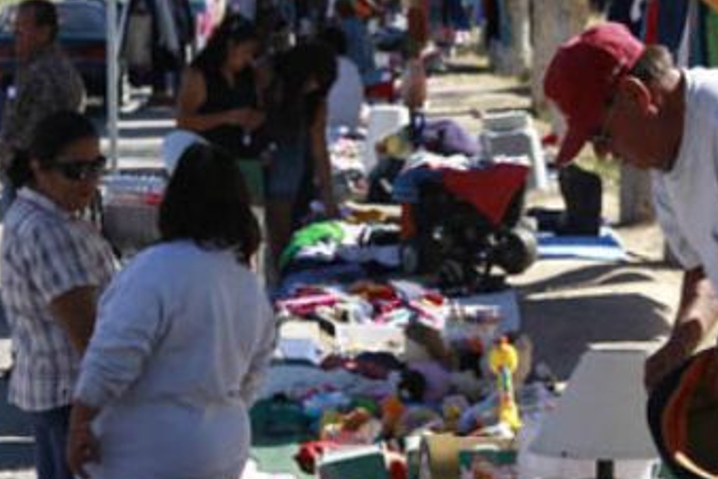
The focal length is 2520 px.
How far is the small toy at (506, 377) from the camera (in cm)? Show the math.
Edge pixels: (502, 335), (510, 431)
Real size: about 38.1 cm
Apparent size = sqrt((510 - 502)^2 + (431 - 335)^2) = 96 px
Distance from the camera = focal length * real size / apparent size = 2520 * 38.1 / 96 = 1000.1 cm
